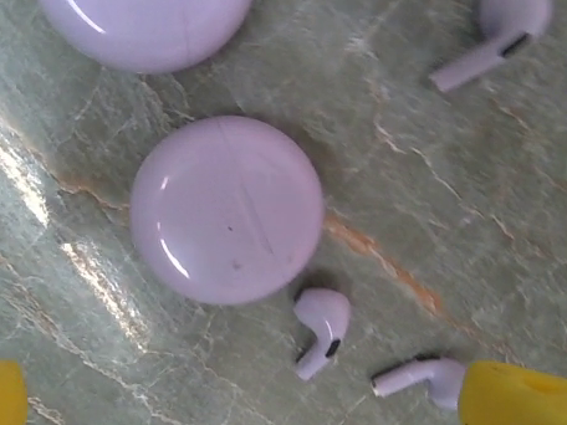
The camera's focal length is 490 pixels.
**Question:** Sweeping the lavender earbud @ [516, 8] closer to the pink earbud @ [323, 308]: fingers go on which side of the lavender earbud @ [516, 8], right or left, in the camera view? Return JSON.
**Answer:** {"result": "right"}

**Question:** If the photo were rotated 90 degrees counterclockwise, would the lavender earbud @ [516, 8] appear above or below the pink earbud @ [323, 308]? Return JSON.
**Answer:** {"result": "above"}

